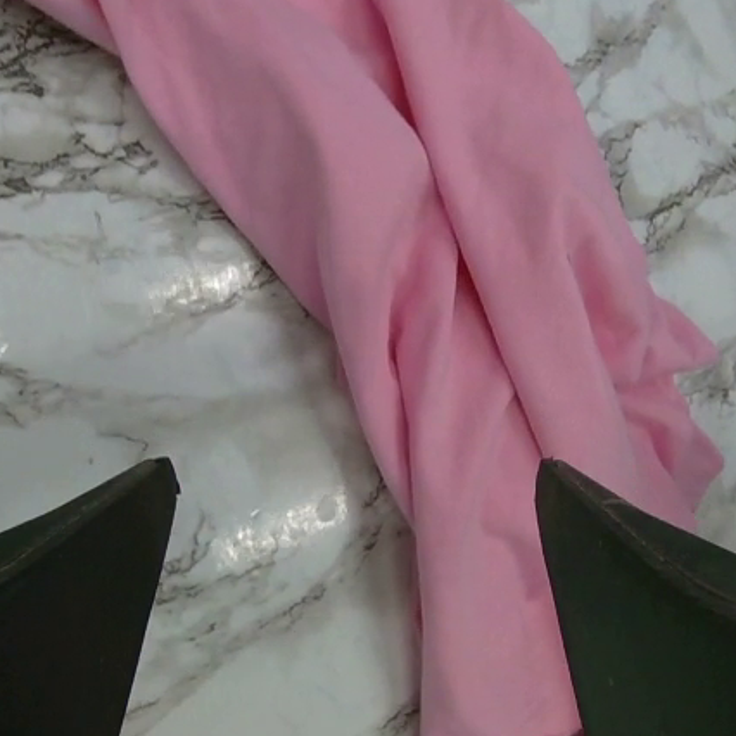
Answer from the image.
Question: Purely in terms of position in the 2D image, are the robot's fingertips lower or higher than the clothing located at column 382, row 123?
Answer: The robot's fingertips are lower in the 2D image.

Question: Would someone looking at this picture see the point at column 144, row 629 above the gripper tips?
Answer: No.

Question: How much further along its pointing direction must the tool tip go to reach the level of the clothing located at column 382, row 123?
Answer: That'd be 15.5 cm.

